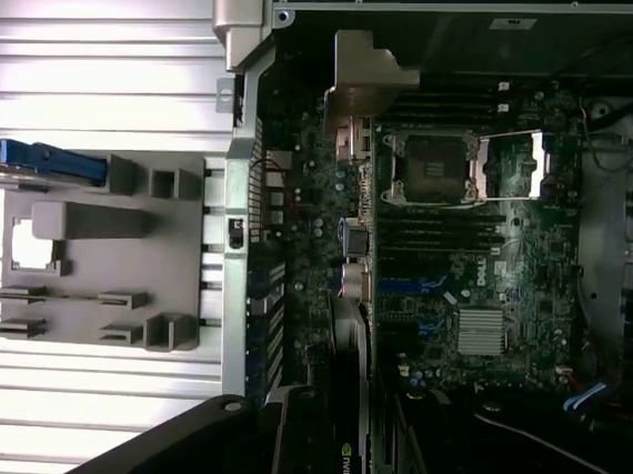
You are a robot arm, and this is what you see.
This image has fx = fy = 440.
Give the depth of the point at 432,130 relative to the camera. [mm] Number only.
426

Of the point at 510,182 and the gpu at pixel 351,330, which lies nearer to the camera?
gpu at pixel 351,330

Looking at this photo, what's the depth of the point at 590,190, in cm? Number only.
42.3

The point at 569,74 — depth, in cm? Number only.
40.4

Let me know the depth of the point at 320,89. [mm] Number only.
434

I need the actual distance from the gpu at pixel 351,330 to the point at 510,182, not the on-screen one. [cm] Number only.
33.7

